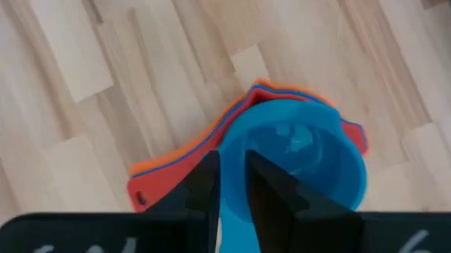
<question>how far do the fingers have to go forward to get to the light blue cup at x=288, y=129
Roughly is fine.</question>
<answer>about 0.03 m</answer>
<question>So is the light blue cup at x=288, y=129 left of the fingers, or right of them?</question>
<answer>right</answer>
